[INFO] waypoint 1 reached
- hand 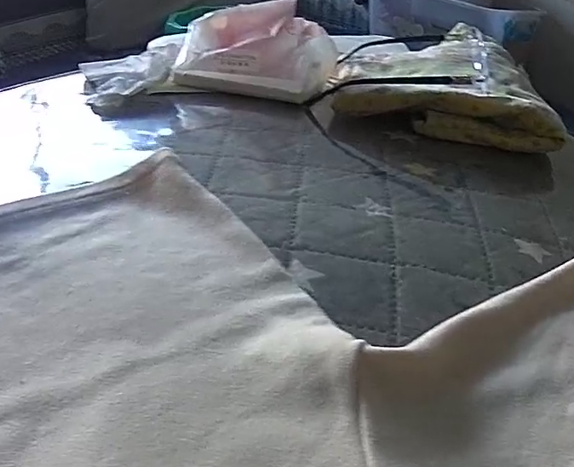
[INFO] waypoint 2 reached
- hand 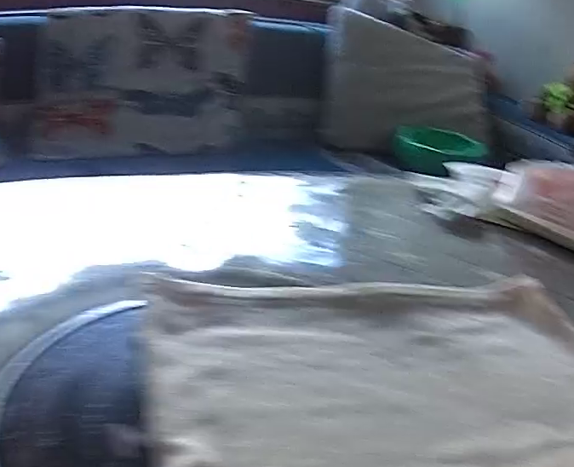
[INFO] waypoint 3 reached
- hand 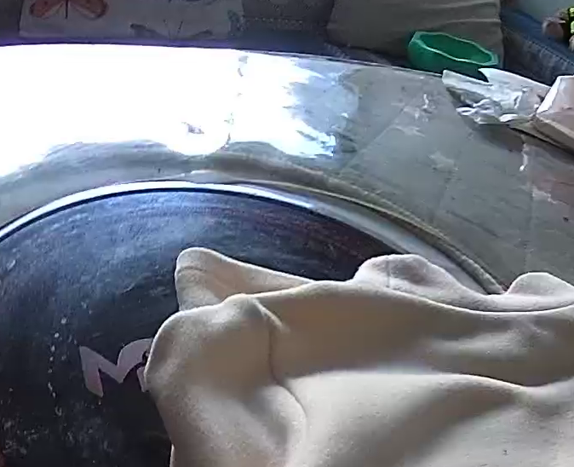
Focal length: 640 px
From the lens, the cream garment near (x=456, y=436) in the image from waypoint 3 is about nineteen centimetres away.
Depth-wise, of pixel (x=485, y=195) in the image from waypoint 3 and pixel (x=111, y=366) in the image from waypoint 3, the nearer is pixel (x=111, y=366) in the image from waypoint 3.
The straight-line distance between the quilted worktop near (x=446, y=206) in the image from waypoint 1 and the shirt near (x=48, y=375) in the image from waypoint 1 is twenty-six centimetres.
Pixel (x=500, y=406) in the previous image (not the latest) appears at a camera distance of thirty-two centimetres.
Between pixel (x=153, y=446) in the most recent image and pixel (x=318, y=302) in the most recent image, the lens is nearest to pixel (x=153, y=446) in the most recent image.
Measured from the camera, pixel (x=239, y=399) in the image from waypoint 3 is eighteen centimetres away.
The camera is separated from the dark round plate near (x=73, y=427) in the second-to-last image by twenty-seven centimetres.
